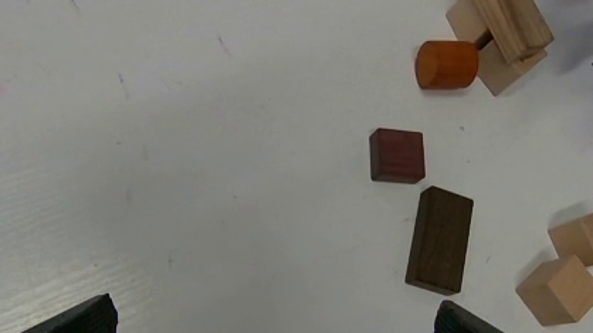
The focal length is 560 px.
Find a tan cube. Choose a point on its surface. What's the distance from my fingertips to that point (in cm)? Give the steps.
Where the fingertips would meet: pixel (270, 310), depth ≈ 14.9 cm
Tan cube: pixel (561, 289), depth ≈ 32.4 cm
Forward = object depth - fingertip depth = 32.4 - 14.9 = 17.5 cm
Right of the fingertips ≈ 16.3 cm
Down from the fingertips ≈ 0.9 cm
Straight-line distance = √(forward² + right² + down²) = √(17.5² + 16.3² + 0.9²) = 23.9 cm
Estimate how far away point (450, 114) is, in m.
0.362
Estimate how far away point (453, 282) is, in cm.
32.0
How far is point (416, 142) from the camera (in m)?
0.335
